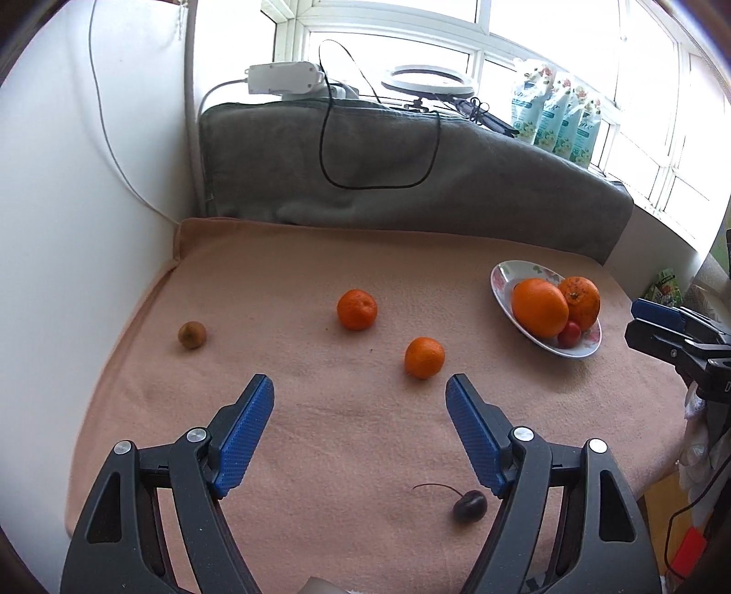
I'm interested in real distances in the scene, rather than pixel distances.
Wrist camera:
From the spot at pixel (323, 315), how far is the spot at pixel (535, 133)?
The 3D distance between the spot at pixel (323, 315) and the spot at pixel (535, 133) comes to 599 millimeters.
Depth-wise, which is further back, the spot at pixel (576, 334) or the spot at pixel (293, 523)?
In this photo, of the spot at pixel (576, 334) and the spot at pixel (293, 523), the more distant one is the spot at pixel (576, 334).
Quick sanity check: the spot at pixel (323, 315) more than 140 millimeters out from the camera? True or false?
true
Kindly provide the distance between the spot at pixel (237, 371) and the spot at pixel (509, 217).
The straight-line distance between the spot at pixel (237, 371) and the spot at pixel (509, 217) is 447 millimeters.
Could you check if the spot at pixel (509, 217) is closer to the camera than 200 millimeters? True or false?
false
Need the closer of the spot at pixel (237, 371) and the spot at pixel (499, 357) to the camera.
Of the spot at pixel (237, 371) and the spot at pixel (499, 357), the lower depth value goes to the spot at pixel (237, 371).
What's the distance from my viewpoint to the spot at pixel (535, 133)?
The camera sees the spot at pixel (535, 133) at a depth of 449 millimeters.
